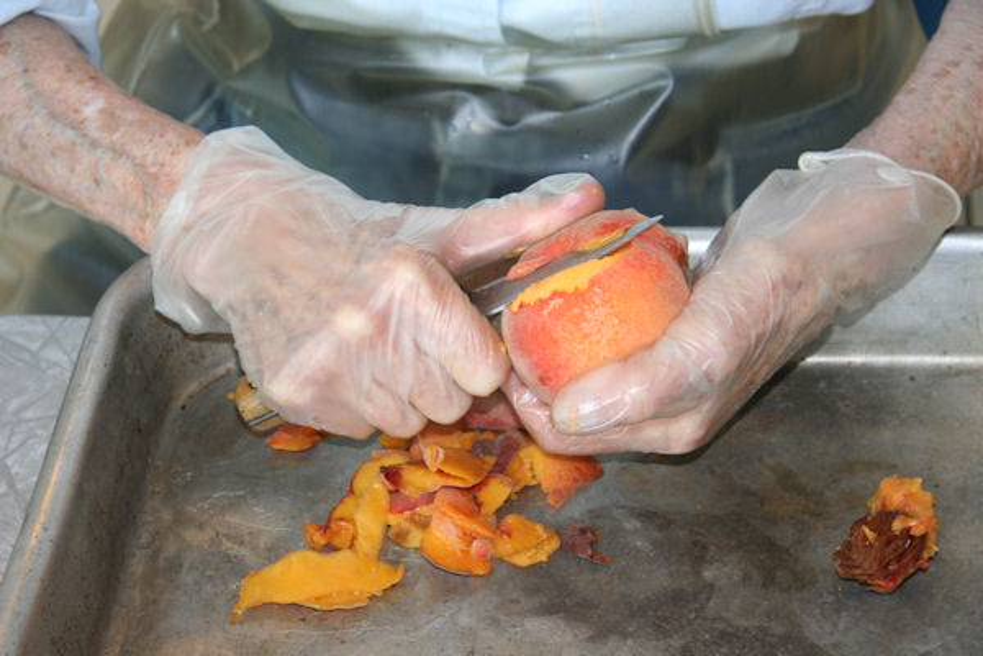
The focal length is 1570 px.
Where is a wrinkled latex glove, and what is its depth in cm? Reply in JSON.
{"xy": [341, 282], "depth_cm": 60.0}
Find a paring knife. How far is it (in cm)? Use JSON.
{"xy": [515, 287], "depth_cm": 59.5}
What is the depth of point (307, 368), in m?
0.603
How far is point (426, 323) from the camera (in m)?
0.591
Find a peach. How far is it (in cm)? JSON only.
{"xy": [593, 300], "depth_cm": 57.1}
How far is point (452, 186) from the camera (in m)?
0.765
